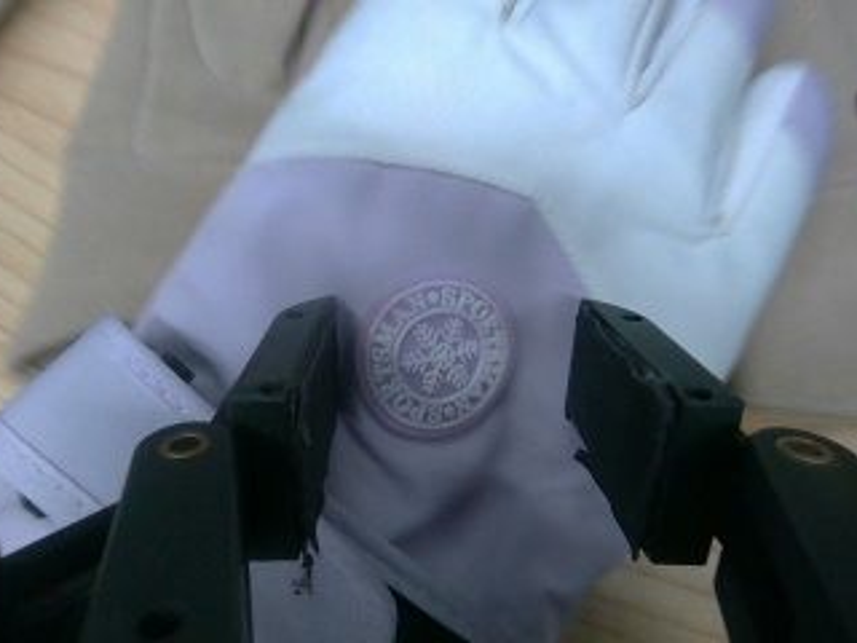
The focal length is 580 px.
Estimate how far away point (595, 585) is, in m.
0.106
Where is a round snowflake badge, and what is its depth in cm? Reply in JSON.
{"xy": [440, 357], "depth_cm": 10.4}
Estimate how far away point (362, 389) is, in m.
0.103
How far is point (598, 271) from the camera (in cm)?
11.1
